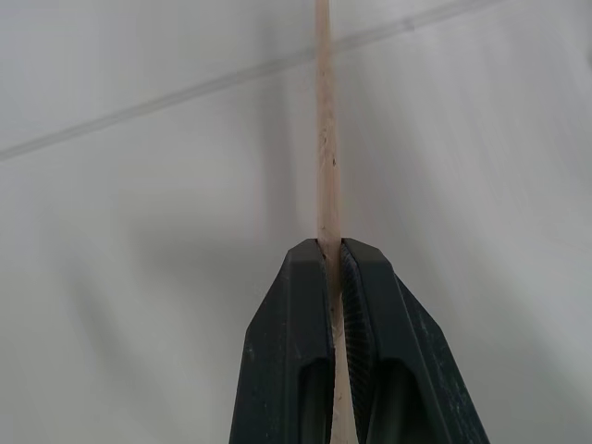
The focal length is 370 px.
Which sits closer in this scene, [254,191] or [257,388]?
[257,388]

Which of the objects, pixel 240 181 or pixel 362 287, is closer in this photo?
pixel 362 287

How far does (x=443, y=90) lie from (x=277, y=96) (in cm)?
5.7

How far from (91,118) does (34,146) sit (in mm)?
23

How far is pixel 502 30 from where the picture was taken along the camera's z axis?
0.129m

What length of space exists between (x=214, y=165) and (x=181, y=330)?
0.178 ft

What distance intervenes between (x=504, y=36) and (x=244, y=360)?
0.456ft

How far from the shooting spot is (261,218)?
0.117 m

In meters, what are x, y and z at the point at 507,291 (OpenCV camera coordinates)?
(0.066, 0.021, 0.114)

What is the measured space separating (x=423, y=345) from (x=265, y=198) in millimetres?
70

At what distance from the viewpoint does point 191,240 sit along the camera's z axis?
120mm

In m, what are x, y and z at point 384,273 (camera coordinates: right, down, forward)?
(0.018, 0.010, 0.075)

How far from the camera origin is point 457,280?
0.114 m

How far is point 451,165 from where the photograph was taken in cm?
12.0

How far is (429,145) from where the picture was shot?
121mm

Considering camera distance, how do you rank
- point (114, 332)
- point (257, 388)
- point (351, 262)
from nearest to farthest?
point (257, 388) < point (351, 262) < point (114, 332)

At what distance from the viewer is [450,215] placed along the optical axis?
117mm

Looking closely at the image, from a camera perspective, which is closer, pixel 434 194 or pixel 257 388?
pixel 257 388

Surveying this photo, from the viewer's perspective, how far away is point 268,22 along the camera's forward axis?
0.131m

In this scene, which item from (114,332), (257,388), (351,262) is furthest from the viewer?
(114,332)

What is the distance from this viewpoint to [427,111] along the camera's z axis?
12.3 cm

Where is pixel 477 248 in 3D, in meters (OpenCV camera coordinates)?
(0.058, 0.008, 0.116)
